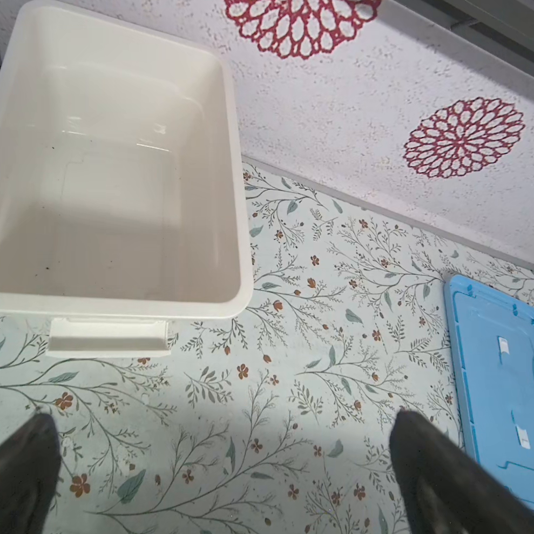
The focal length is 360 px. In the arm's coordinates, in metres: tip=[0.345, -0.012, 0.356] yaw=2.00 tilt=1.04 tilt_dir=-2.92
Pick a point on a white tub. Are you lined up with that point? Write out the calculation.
White tub: at (97, 236)
Spot straight below the gripper: (110, 453)
Offset right in the picture: about -0.054 m
Offset up in the picture: about 0.231 m
Picture right, in the arm's axes = (cos(yaw), sin(yaw)) = (cos(2.00), sin(2.00)) = (-0.416, 0.909)
Picture up, in the arm's axes = (-sin(yaw), cos(yaw)) = (-0.909, -0.416)
Move = offset right * picture right + offset up * picture up = -0.054 * (-0.416, 0.909) + 0.231 * (-0.909, -0.416) = (-0.188, -0.145) m
New position = tip + move = (0.345, -0.012) + (-0.188, -0.145) = (0.157, -0.157) m
Length of the move = sqrt((-0.188)^2 + (-0.145)^2) = 0.237 m
Lined up (within 0.02 m)? 0.237 >= 0.02, so no
